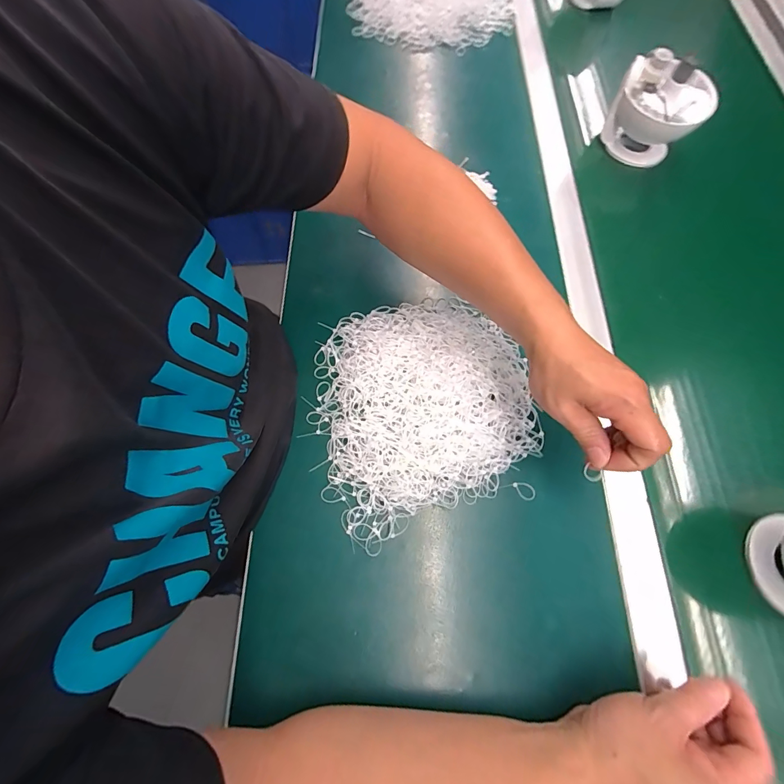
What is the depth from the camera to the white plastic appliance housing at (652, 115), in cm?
53.1
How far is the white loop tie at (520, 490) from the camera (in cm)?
37.3
